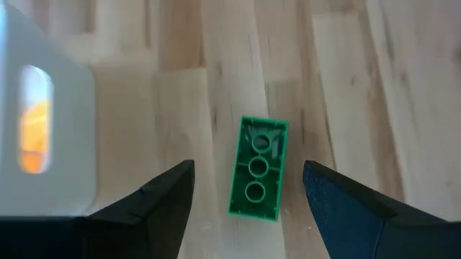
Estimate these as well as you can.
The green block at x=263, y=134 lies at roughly 15 cm from the camera.
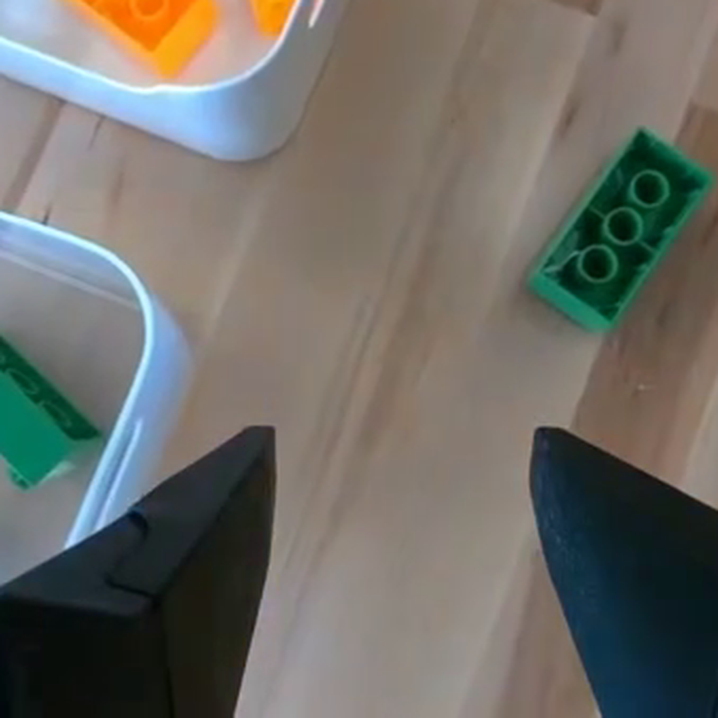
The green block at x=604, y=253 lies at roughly 24 cm from the camera.
